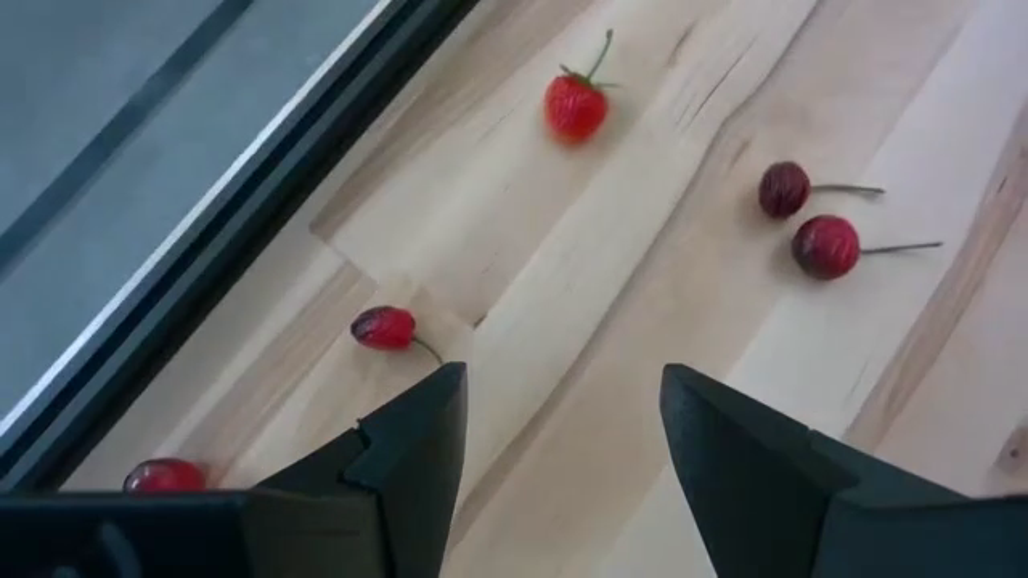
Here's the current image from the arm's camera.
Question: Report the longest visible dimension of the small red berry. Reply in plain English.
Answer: Probably 2.4 cm.

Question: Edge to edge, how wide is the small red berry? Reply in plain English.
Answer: It's about 1.7 cm across.

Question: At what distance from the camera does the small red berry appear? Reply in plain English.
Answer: Around 19.5 cm.

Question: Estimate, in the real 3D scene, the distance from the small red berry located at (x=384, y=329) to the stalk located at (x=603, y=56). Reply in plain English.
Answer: Close to 14.7 cm.

